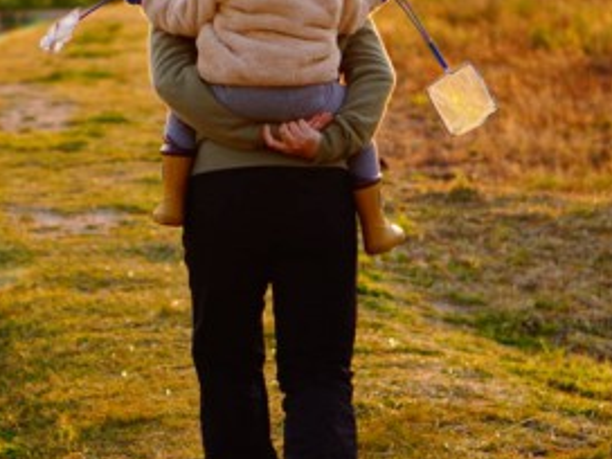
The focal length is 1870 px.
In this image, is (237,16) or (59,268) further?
(59,268)

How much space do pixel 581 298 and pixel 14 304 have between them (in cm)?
240

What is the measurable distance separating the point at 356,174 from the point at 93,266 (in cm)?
361

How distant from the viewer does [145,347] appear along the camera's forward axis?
6.75 meters

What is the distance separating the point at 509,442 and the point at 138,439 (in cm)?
113

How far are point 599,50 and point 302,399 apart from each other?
1242 cm

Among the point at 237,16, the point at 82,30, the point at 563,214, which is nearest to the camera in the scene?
the point at 237,16

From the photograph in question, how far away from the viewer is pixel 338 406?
15.1ft

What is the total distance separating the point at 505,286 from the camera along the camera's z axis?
8.16 metres

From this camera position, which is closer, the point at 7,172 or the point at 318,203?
the point at 318,203

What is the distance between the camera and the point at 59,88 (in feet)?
47.8

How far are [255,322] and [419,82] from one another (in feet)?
35.2

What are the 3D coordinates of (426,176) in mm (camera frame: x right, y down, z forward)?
(701, -309, 10993)

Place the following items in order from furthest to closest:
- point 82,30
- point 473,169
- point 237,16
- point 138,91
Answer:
point 82,30 > point 138,91 > point 473,169 > point 237,16

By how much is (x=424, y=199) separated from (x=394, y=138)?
8.52 ft

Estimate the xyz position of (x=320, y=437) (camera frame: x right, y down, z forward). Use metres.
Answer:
(0.03, 0.50, 4.53)

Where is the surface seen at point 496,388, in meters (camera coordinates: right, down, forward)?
(0.64, 0.53, 6.33)

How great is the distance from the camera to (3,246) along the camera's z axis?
859 centimetres

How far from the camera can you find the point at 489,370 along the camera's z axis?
6596 millimetres

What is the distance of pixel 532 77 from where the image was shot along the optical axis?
49.9 ft

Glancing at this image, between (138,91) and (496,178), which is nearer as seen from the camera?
(496,178)

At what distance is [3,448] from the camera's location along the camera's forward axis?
5746mm

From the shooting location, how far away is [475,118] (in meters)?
5.02
